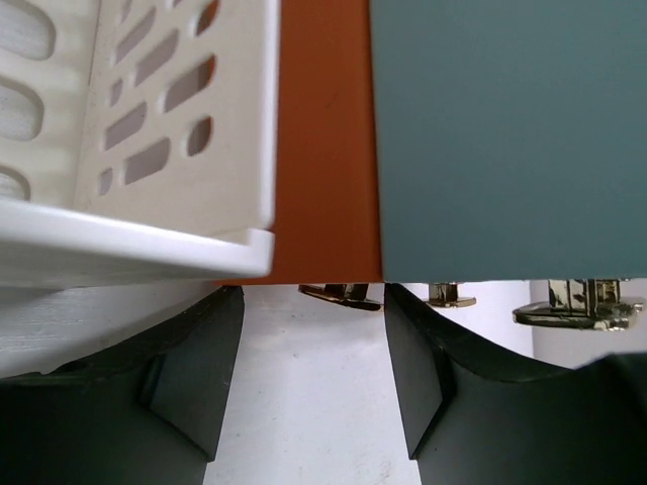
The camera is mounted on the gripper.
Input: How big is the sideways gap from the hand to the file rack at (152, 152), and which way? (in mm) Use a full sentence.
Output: The arm's lateral step to align the jaws with the file rack at (152, 152) is 33 millimeters to the left.
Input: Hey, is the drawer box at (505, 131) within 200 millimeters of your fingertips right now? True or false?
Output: True
